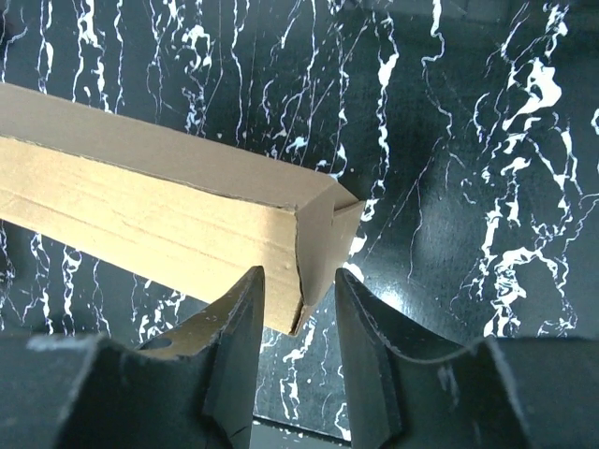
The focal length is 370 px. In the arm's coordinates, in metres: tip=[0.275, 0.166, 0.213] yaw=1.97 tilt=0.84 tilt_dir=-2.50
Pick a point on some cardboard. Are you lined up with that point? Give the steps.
Cardboard: at (182, 210)
Where the gripper would land if lowered vertically: (357, 236)
Offset right in the picture ≈ -0.062 m
Offset up in the picture ≈ 0.027 m
Picture right, in the arm's axes = (cos(yaw), sin(yaw)) = (cos(1.97), sin(1.97)) = (-0.389, 0.921)
Picture up, in the arm's axes = (-sin(yaw), cos(yaw)) = (-0.921, -0.389)
Move = offset right × picture right + offset up × picture up = -0.062 × (-0.389, 0.921) + 0.027 × (-0.921, -0.389) = (-0.001, -0.068) m
New position = tip + move = (0.275, 0.166) + (-0.001, -0.068) = (0.274, 0.098) m
Length of the move = √((-0.001)² + (-0.068)²) = 0.068 m
Lined up (within 0.02 m)? 0.068 ≥ 0.02, so no
